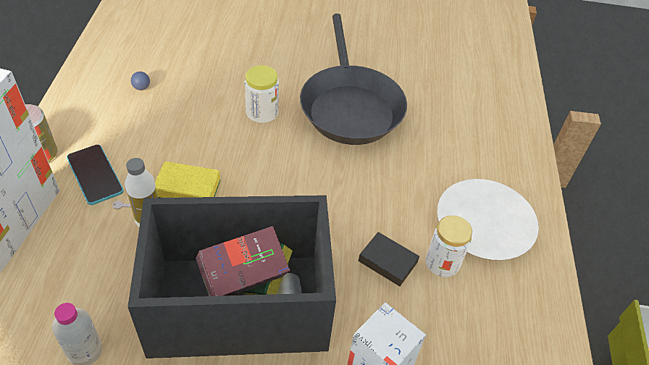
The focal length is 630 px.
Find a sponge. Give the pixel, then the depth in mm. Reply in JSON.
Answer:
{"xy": [186, 181], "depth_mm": 1230}

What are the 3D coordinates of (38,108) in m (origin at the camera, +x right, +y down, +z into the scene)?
(-0.559, -0.144, 1.224)

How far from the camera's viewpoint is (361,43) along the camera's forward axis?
1.602 meters

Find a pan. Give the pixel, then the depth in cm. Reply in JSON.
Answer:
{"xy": [352, 99], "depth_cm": 145.7}

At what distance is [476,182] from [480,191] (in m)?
0.022

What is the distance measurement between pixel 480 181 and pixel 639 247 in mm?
1458

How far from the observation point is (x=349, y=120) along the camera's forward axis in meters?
1.411

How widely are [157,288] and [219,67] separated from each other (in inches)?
25.09

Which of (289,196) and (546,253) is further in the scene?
(546,253)

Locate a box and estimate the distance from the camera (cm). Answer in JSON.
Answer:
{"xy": [242, 263], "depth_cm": 97.9}

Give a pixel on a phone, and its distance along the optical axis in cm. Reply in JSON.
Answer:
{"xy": [94, 174], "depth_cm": 125.7}

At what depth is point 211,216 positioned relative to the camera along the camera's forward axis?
1.051m

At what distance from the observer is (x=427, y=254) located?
3.802 ft

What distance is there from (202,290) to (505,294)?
54.9cm

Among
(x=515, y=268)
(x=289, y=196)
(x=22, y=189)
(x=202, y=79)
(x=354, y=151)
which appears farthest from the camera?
(x=202, y=79)

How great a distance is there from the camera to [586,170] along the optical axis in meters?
2.669

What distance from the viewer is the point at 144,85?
1.416 meters

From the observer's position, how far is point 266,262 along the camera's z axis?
991 mm

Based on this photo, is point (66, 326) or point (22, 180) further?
point (22, 180)

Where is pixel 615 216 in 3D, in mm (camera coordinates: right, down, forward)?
(1166, 138, 2512)

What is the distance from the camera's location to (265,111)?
4.471 feet
